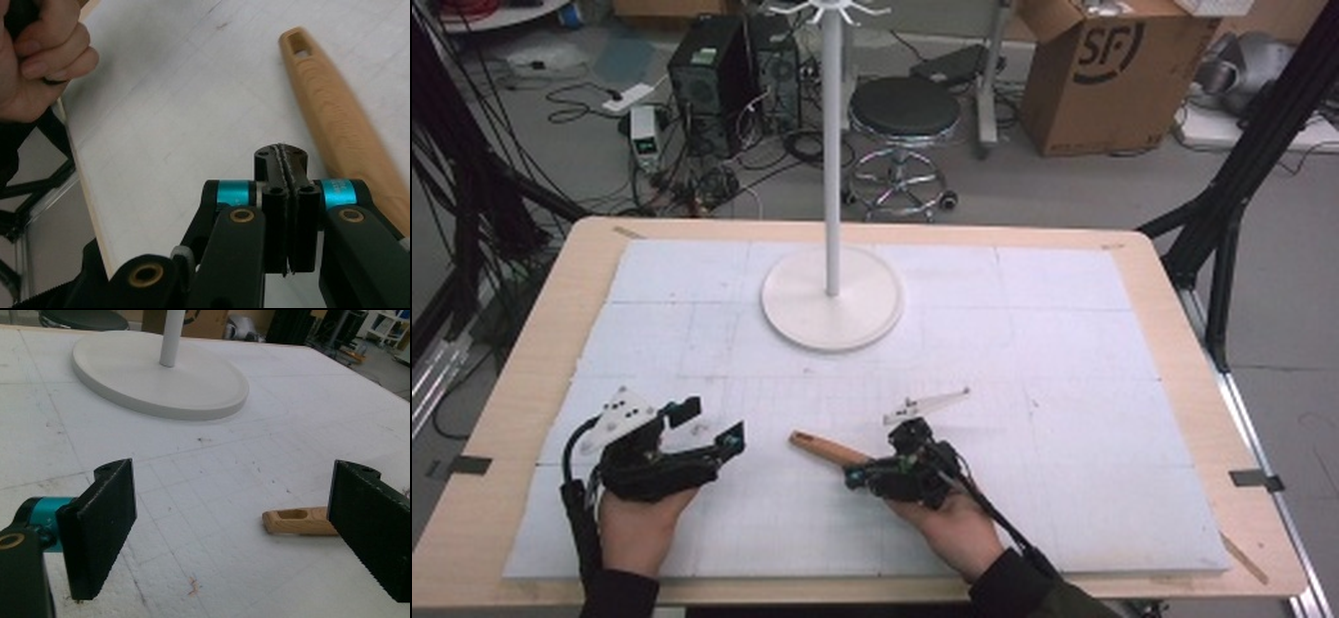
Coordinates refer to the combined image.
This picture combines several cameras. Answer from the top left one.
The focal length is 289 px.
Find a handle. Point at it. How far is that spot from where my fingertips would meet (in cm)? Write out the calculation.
Where the fingertips would meet: pixel (271, 175), depth ≈ 11.2 cm
Handle: pixel (345, 126), depth ≈ 11.7 cm
Ahead = object depth - fingertip depth = 11.7 - 11.2 = 0.5 cm
Right of the fingertips ≈ 3.1 cm
Down from the fingertips ≈ -2.0 cm
Straight-line distance = sqrt(ahead^2 + right^2 + down^2) = sqrt(0.5^2 + 3.1^2 + (-2.0)^2) = 3.7 cm
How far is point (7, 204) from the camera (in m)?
1.302
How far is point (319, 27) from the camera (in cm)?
15.9
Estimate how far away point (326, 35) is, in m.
0.154
